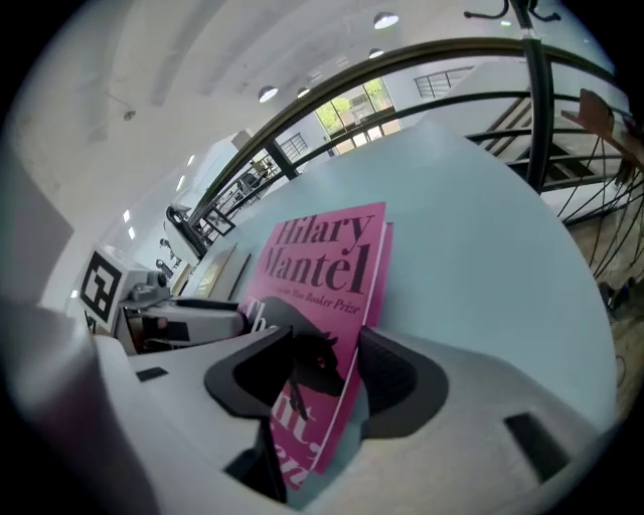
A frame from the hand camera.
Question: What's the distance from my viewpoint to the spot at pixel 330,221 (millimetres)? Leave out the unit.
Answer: 146

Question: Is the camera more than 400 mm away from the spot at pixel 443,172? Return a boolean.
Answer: false

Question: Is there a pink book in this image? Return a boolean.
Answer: true

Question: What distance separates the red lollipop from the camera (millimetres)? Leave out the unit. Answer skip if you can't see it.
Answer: skip

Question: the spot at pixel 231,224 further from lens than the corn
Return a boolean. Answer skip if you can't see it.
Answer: skip

